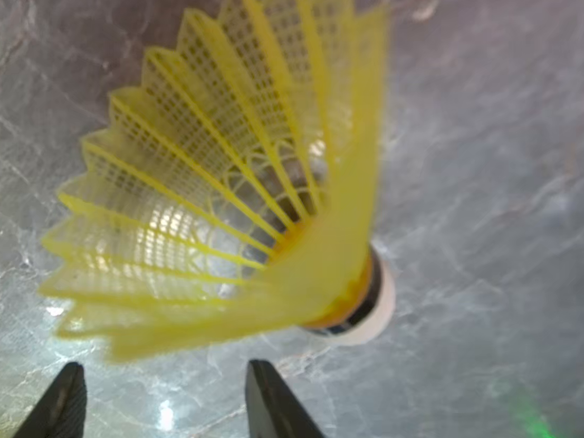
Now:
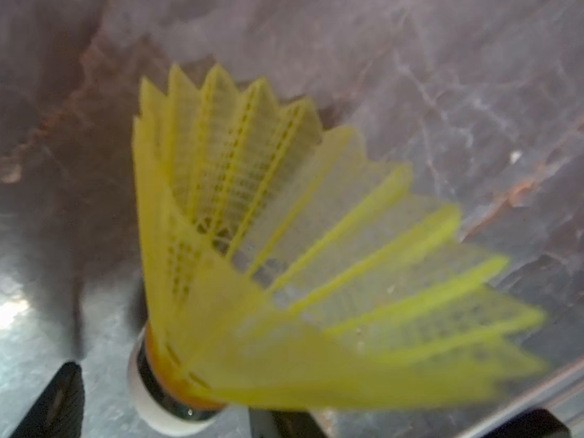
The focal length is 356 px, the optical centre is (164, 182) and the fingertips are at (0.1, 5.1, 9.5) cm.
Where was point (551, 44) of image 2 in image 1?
out of view
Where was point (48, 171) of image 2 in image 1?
[465, 9]
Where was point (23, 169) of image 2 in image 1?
[439, 4]
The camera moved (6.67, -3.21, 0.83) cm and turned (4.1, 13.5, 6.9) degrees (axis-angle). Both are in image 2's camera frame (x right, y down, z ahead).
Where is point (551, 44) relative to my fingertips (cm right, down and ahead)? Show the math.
In image 1: out of view, so can't triangulate
Depth ≈ 9.4 cm
Right of the camera ≈ 10.3 cm
Down from the camera ≈ -3.4 cm
From the fingertips = (right, down, depth) - fingertips = (10.3, -3.4, 9.4) - (0.1, 5.1, 9.5) = (10.2, -8.5, -0.1) cm
Is that point where the fingertips would close? no
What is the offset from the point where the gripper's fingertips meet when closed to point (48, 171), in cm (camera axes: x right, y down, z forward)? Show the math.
In image 1: (465, 9)
Lens distortion: small
Without the rotation = (465, 9) rotated by (-4.1, -13.5, -6.9) degrees = (320, 36)
Shift in x = 320 - 48 = 272 px
Pixels from centre = 320 - 164 = 156 px
Depth = (focal length × move right - pixels from centre × move ahead) / shift = (356 × 6.67 - 156 × 0.83) / 272 = (2374.52 - 129.48) / 272 = 2245.04 / 272 = 8.3 cm
Right of the camera = (x - centre x) × depth / focal length = (48 - 164) × 8.3 / 356 = -2.7 cm
Down from the camera = (y - centre y) × depth / focal length = (171 - 182) × 8.3 / 356 = -0.3 cm
From the fingertips = (right, down, depth) - fingertips = (-2.7, -0.3, 8.3) - (0.1, 5.1, 9.5) = (-2.8, -5.4, -1.2) cm
Is that point where the fingertips would close? no
